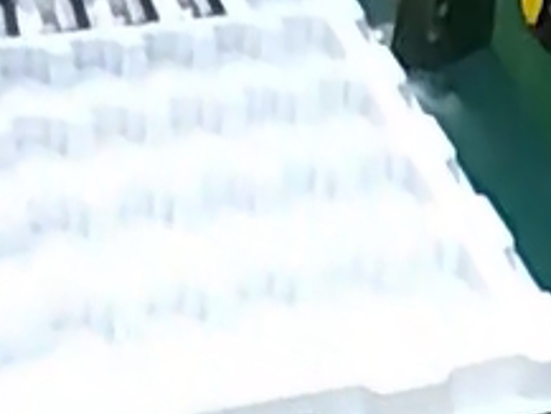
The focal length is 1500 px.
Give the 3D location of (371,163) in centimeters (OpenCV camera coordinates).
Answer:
(4.7, -2.1, 73.5)

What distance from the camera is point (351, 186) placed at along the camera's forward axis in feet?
2.39

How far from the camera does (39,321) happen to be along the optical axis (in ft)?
2.09

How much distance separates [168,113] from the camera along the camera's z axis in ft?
2.56

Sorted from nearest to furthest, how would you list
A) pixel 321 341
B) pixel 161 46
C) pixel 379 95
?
pixel 321 341 < pixel 379 95 < pixel 161 46

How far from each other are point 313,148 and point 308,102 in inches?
1.55

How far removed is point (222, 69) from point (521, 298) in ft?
0.89

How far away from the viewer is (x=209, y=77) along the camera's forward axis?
2.689 feet

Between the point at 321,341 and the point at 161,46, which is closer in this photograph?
the point at 321,341

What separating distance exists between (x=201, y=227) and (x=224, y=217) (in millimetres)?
15

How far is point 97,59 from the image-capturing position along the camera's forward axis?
2.726 ft

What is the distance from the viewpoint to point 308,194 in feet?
2.38

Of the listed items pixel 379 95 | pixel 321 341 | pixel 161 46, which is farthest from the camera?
pixel 161 46

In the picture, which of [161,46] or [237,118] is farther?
[161,46]

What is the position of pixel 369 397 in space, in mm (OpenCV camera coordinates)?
(35, 72, 563)

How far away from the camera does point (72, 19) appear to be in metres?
0.88

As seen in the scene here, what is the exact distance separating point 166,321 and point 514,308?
0.15 metres

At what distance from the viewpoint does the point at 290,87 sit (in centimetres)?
81.3

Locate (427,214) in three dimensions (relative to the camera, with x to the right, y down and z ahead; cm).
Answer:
(7.1, 0.3, 69.5)

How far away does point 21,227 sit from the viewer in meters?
0.69

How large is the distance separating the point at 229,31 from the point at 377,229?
8.06 inches

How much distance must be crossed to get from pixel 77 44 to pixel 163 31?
0.05 metres
